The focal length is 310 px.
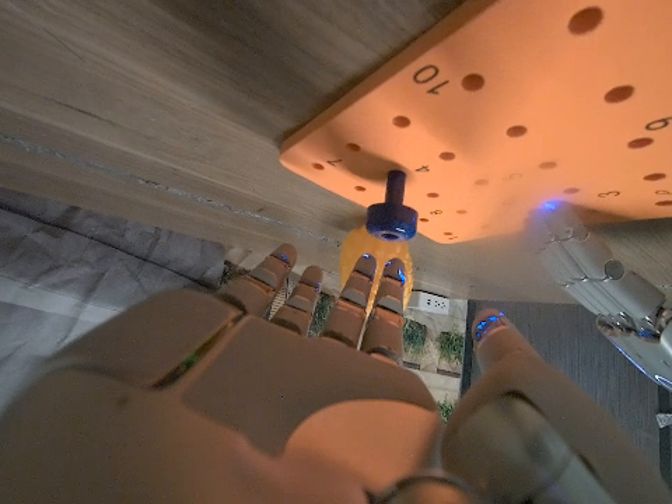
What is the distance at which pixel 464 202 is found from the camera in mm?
244

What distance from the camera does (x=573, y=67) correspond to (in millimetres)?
116

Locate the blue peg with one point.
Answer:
[392, 214]

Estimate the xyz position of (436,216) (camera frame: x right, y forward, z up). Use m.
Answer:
(0.093, 0.282, 0.030)

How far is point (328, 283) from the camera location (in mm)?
794

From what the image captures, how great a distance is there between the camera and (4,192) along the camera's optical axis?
1.630 ft

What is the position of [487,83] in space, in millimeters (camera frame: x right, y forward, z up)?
(65, 131, 66)

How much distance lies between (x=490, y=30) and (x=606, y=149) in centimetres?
10.1

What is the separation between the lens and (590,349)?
1.549 m

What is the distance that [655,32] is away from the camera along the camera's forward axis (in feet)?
0.323

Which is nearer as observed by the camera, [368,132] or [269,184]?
[368,132]

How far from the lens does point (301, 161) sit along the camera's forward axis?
22.6 centimetres

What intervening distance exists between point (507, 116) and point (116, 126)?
26.6cm

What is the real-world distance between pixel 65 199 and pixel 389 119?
538 millimetres

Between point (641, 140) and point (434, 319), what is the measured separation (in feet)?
3.005

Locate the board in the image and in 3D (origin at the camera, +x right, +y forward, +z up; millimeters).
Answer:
(576, 98), at (103, 130, 61)

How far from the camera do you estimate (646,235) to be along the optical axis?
0.267 meters

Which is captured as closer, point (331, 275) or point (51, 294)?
point (51, 294)

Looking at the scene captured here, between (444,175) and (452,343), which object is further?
(452,343)
